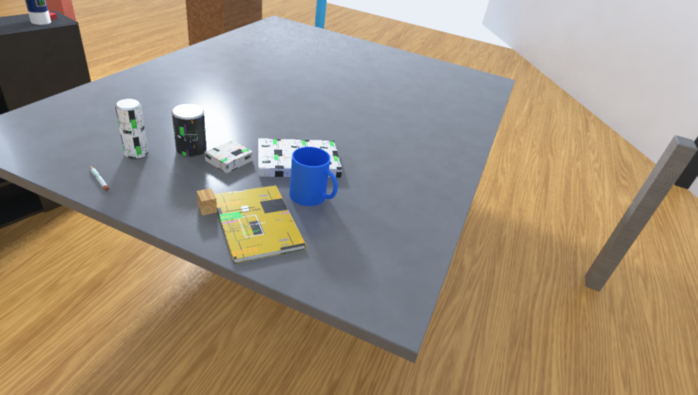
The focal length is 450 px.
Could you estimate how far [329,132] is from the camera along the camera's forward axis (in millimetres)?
1296

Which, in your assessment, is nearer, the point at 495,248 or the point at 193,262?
the point at 193,262

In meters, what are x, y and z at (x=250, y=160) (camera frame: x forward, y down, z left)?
(1.120, -0.092, 0.247)

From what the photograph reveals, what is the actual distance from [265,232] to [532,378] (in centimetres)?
115.6

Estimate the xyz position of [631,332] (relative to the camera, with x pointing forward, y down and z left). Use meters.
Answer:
(1.757, 0.531, -1.115)

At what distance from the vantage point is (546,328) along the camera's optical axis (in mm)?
1713

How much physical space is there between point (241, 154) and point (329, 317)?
1.644 feet

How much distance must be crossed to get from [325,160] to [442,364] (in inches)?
35.98

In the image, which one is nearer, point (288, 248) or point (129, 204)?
point (288, 248)

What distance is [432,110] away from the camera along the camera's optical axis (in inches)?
59.73

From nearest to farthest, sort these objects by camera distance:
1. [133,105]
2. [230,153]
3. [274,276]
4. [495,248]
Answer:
[274,276] < [133,105] < [230,153] < [495,248]

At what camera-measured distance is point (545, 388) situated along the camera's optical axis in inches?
59.25

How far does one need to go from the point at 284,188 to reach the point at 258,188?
6.2 cm

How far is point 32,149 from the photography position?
104.3 cm

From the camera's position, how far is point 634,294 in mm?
1934

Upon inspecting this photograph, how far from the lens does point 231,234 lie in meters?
0.886

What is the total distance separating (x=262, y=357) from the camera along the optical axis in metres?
1.457
